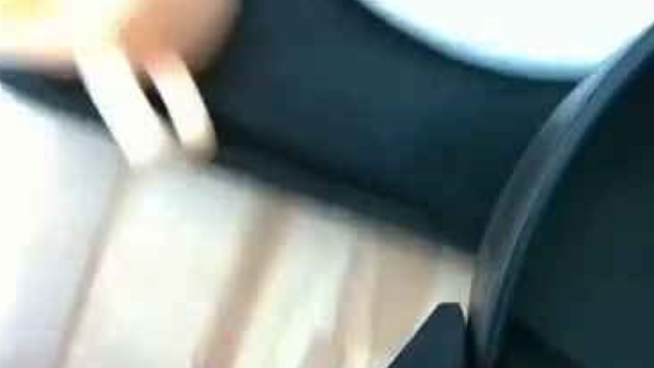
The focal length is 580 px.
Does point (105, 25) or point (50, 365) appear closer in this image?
point (105, 25)

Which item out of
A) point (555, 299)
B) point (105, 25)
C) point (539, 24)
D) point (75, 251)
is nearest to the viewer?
point (555, 299)

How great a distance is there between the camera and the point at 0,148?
266 millimetres

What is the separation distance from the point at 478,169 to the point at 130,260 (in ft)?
0.517

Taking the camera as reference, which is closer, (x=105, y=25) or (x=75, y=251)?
(x=105, y=25)

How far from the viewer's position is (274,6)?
25.1cm

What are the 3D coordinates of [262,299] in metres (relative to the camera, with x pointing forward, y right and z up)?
(0.263, -0.028, -0.052)

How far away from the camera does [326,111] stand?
25.2 centimetres

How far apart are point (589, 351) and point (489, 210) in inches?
5.23

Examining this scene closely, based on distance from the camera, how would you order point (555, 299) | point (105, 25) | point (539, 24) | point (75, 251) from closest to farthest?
point (555, 299), point (105, 25), point (539, 24), point (75, 251)

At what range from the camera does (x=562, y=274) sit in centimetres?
11.7

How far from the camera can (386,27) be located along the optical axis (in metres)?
0.248

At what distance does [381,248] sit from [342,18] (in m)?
0.099

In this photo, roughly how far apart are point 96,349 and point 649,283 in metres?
0.236

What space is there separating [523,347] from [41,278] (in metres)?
0.242

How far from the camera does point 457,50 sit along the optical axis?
242 millimetres

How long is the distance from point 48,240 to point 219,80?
0.102 meters

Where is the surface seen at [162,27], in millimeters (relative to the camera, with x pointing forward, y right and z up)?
(185, -48, 46)

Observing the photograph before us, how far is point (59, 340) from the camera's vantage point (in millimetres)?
271

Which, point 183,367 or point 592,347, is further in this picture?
point 183,367

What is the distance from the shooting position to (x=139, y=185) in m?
0.263

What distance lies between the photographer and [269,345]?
0.868ft

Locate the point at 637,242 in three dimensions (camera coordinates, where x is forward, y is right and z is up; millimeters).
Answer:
(119, 69, -13)
